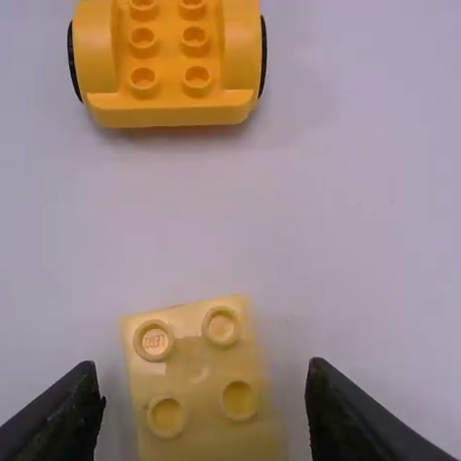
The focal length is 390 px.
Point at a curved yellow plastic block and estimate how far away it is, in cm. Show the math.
Location: (205, 419)
Edge pixels: (132, 406), (268, 382)
Size in the image = sqrt((268 - 132)**2 + (406 - 382)**2) = 138 px
True size ~ 3.2 cm
Distance from the camera = focal length * true size / size in the image = 390 * 3.2 / 138 = 9.0 cm
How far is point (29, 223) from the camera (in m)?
0.125
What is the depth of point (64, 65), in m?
0.147
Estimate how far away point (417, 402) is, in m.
0.109
